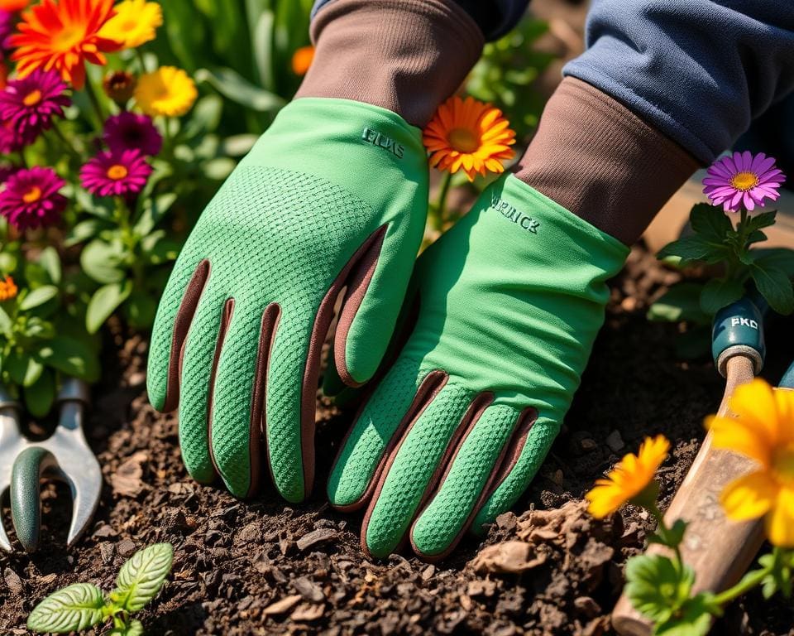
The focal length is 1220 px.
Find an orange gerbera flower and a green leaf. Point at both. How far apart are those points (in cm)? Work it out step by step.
Orange gerbera flower: at (469, 137), depth ≈ 67.5 cm
Green leaf: at (241, 89), depth ≈ 80.3 cm
Difference in the image plane ≈ 15.1 cm
Depth difference = 80.3 - 67.5 = 12.8 cm
Total distance = sqrt(difference in the image plane^2 + depth difference^2) = sqrt(15.1^2 + 12.8^2) = 19.8 cm
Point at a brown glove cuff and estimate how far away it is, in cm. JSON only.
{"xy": [603, 161], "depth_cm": 63.8}
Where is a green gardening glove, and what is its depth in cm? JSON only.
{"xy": [287, 286], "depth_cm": 61.8}
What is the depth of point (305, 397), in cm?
61.2
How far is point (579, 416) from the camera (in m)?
0.675
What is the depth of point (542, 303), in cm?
63.4
